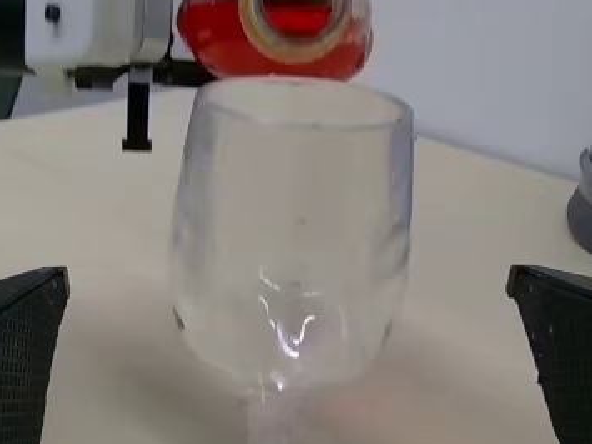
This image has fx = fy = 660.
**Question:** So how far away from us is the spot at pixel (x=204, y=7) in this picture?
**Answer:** I'd say 216 millimetres.

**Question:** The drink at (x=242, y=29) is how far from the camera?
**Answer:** 207 millimetres.

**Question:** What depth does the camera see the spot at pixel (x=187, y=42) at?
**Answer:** Somewhere near 227 millimetres.

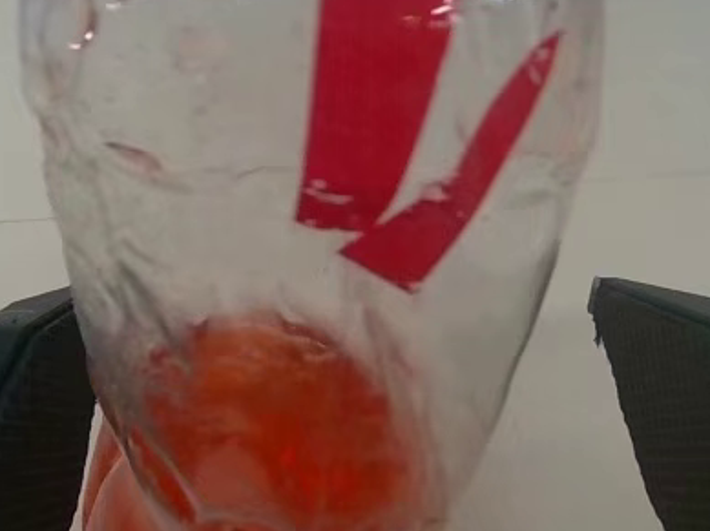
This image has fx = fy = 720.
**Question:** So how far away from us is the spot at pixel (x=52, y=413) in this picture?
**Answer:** I'd say 74 millimetres.

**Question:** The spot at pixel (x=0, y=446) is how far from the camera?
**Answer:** 63 millimetres.

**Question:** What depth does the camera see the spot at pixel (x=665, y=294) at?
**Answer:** Somewhere near 93 millimetres.

